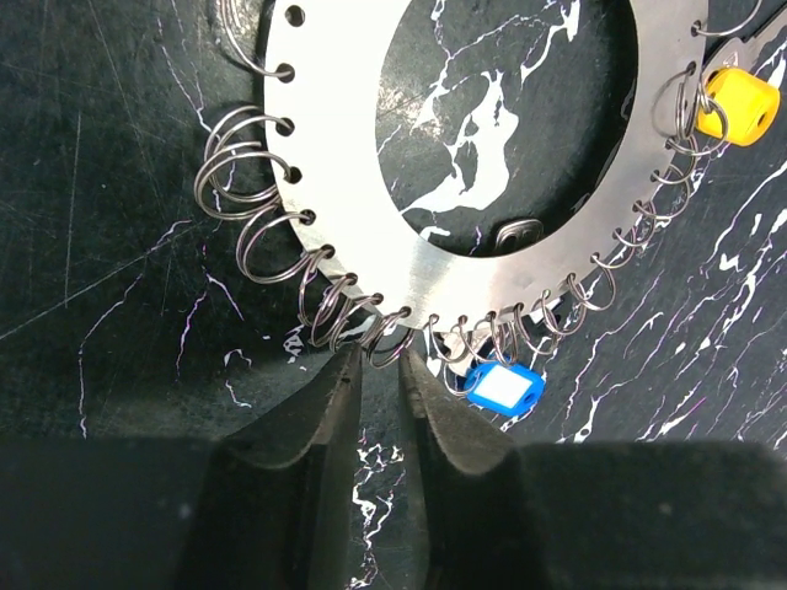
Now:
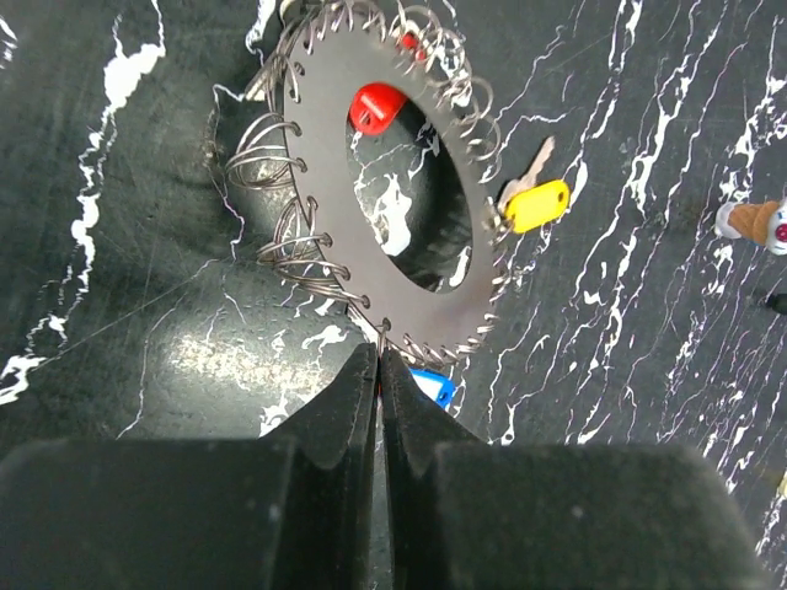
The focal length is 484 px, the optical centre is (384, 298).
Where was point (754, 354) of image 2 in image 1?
out of view
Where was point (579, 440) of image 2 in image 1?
[662, 429]
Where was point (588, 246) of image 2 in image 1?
[747, 191]
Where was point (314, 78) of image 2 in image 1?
out of view
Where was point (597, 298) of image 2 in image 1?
[735, 262]
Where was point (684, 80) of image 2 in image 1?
out of view
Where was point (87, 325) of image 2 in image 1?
out of view
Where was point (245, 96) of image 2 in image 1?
out of view
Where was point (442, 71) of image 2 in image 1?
out of view
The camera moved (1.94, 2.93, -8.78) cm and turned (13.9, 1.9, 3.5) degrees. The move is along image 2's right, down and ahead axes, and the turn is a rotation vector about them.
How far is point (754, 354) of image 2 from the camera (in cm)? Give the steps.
Match in image 1: out of view, so can't triangulate
Depth by eye ≈ 43.9 cm
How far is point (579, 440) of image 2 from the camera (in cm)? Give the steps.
Match in image 1: (662, 429)
Lens distortion: small
With the camera's turn undone = (662, 429) rotated by (-13.9, -1.9, -3.5) degrees = (678, 543)
Parallax in y = 543 - 440 = 103 px
Pixels from centre = 543 - 298 = 245 px
Depth = (focal length × move down - pixels from centre × move ahead) / parallax = (484 × 2.93 - 245 × (-8.78)) / 103 = (1418.12 - (-2151.1)) / 103 = 3569.22 / 103 = 34.7 cm
